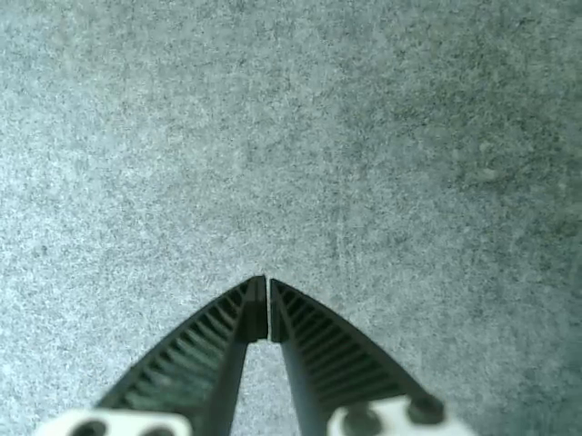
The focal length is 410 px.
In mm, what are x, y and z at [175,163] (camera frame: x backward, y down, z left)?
(-291, -39, 81)

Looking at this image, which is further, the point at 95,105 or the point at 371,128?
the point at 95,105

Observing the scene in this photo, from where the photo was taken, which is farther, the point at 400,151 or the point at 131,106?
the point at 131,106

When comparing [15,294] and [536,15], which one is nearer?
[536,15]

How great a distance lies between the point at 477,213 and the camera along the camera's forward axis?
253 millimetres

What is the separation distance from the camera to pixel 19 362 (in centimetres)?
32.4

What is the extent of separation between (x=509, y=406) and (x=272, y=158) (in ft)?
0.712

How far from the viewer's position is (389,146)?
26.1 cm

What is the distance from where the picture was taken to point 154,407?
2.99 inches

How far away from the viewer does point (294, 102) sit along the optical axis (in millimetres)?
272

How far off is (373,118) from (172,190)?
14.7 cm

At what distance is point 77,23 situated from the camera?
301mm

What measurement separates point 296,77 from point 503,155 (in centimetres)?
13.8

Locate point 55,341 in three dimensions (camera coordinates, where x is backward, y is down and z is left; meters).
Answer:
(-0.317, 0.094, 0.180)

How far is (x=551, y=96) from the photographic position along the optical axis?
242 millimetres

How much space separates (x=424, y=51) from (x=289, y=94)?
8.8 centimetres

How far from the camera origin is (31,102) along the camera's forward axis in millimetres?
311

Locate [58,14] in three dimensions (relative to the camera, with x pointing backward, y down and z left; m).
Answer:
(-0.303, -0.151, 0.171)

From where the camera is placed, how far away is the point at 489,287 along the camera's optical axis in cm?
25.4

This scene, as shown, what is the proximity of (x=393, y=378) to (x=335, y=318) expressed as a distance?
0.027 meters

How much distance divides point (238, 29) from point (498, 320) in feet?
0.826
